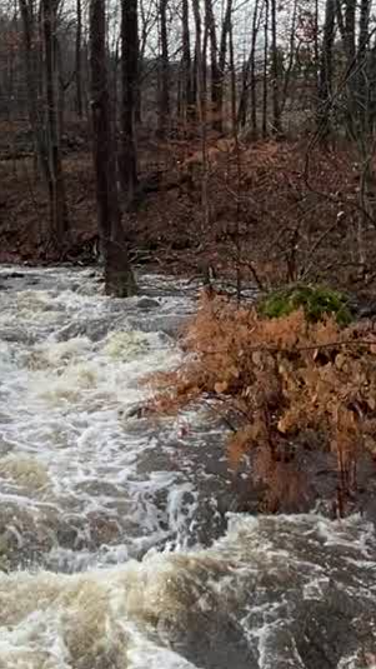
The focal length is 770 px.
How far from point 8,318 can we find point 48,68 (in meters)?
9.62

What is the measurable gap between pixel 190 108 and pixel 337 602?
1630 centimetres

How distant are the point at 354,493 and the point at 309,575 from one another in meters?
1.13

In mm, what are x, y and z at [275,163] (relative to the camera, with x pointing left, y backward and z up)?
(-1370, -11932, 2709)

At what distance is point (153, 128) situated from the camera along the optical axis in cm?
2483

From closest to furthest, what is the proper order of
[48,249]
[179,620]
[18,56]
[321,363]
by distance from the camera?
[179,620], [321,363], [48,249], [18,56]

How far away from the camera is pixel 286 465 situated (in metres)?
6.44

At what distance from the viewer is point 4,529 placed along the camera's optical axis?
5667mm

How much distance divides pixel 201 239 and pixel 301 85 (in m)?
2.94

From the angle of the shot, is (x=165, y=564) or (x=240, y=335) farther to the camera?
(x=240, y=335)

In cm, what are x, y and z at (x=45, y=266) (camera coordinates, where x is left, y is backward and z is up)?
(293, -1581, 143)

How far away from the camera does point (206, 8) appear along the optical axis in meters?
23.1

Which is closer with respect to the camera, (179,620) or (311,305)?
(179,620)

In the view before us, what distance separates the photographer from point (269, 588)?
16.7 ft

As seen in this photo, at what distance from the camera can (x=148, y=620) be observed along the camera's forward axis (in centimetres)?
479

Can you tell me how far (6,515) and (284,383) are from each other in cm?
273

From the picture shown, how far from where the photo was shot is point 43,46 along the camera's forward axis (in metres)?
20.6

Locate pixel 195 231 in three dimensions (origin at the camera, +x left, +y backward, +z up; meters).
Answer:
(-0.14, -14.59, 1.99)

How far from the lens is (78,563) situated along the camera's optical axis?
5390 mm

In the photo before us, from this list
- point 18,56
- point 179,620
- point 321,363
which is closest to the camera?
point 179,620

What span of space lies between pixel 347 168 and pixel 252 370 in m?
4.00

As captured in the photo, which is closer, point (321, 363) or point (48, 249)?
point (321, 363)

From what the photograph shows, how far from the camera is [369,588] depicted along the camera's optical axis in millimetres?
5072
